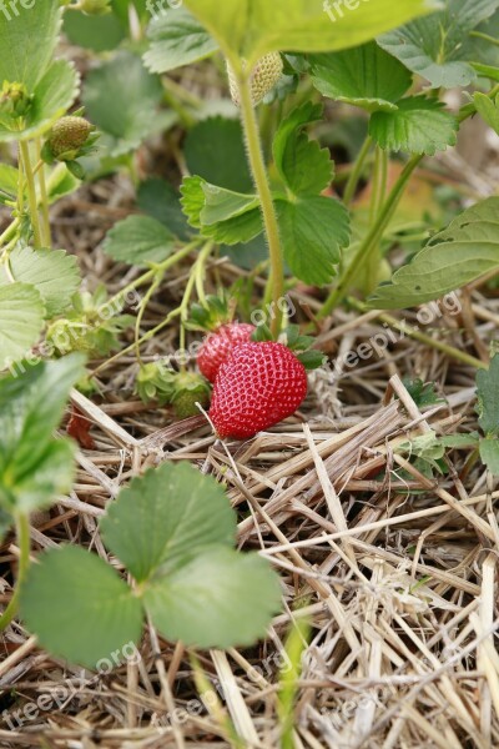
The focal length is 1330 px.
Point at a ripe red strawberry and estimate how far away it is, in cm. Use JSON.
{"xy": [256, 388], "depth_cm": 48.0}
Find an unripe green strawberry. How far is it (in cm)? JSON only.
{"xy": [258, 78], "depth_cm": 48.5}
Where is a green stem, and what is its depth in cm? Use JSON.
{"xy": [263, 199], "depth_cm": 47.1}
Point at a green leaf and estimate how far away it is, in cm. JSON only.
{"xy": [215, 601], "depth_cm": 39.7}
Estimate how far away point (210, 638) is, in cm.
38.9
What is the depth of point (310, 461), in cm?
48.6
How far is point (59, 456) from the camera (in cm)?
39.0
